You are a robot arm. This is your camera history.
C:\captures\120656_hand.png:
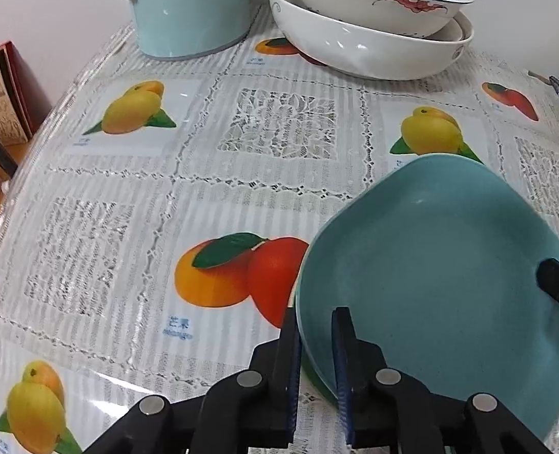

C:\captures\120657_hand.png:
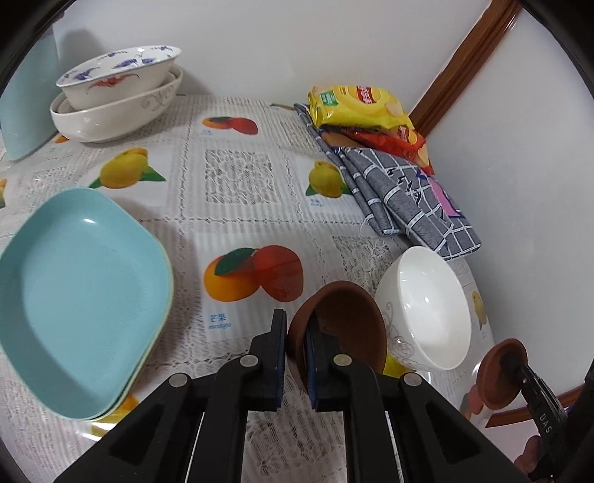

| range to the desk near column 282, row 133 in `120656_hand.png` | 21.7 cm |
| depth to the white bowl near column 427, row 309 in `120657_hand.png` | 22.1 cm |
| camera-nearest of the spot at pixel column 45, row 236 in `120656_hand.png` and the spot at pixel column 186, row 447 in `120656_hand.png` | The spot at pixel column 186, row 447 in `120656_hand.png` |
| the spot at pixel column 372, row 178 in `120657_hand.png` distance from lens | 25.8 cm |
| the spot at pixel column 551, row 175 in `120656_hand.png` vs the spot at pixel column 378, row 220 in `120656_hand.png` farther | The spot at pixel column 551, row 175 in `120656_hand.png` |
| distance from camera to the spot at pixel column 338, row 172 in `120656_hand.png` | 20.0 cm |
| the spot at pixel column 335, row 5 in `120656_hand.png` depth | 19.5 cm |
